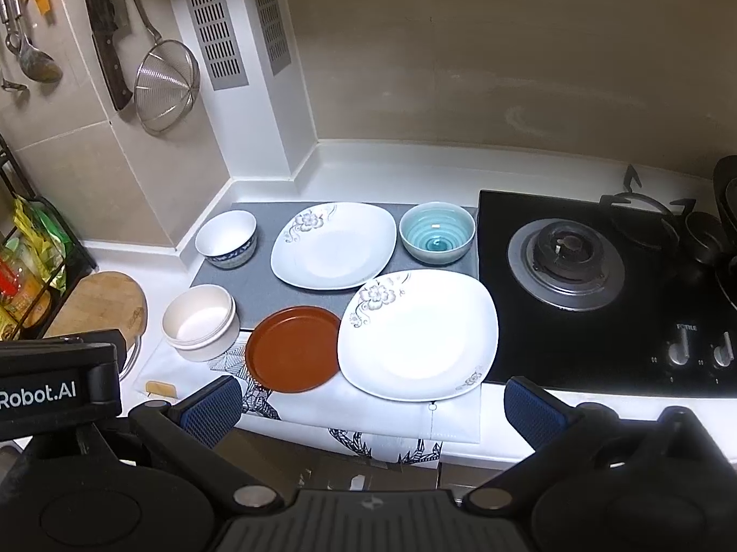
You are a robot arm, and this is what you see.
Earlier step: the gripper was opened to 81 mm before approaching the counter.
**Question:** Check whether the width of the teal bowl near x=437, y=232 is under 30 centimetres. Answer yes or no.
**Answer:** yes

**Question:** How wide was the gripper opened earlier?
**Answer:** It was opened to 81 mm.

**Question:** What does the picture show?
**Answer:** A robot gripper faces a kitchen counter set with plates and bowls beside a black gas stove.

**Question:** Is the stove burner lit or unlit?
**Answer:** Unlit

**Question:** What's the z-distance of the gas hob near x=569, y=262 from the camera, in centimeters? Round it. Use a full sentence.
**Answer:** From where the picture was taken, the gas hob near x=569, y=262 is about 58 centimetres away.

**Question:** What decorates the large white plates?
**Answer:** They have grey floral designs near their edges.

